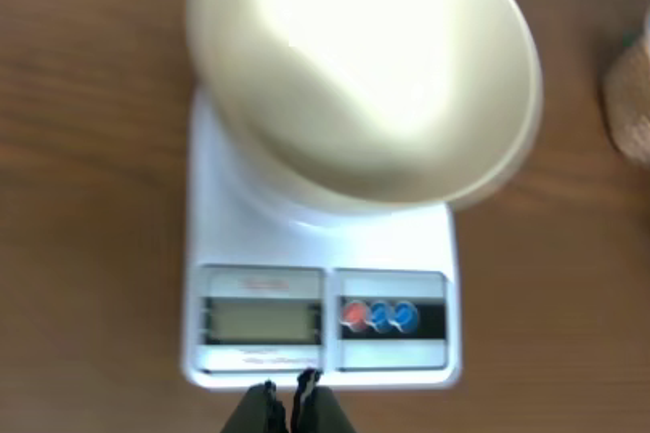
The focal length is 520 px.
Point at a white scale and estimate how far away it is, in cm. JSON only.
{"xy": [323, 289], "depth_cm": 28.8}
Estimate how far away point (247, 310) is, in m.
0.276
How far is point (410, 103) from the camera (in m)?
0.311
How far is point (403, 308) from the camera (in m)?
0.296
